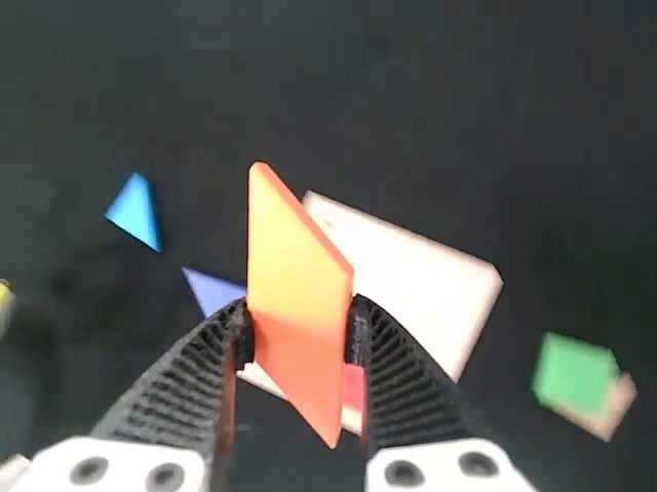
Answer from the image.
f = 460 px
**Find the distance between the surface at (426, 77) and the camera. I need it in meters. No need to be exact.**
That's 0.28 m.

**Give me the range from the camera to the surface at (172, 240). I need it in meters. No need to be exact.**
That's 0.30 m.

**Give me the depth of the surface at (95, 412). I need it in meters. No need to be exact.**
I'd say 0.30 m.

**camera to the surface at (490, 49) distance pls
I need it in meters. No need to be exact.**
Around 0.28 m.

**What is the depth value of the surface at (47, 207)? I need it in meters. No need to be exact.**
The camera is 0.30 m from the surface at (47, 207).

